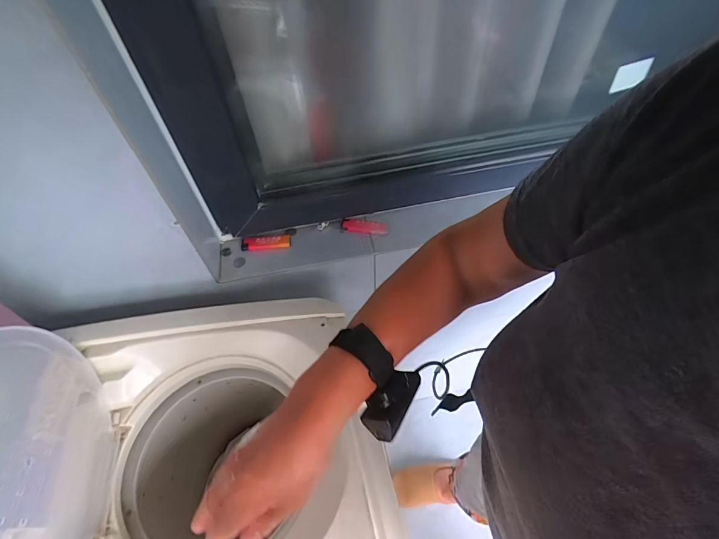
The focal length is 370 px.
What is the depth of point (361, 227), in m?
0.637
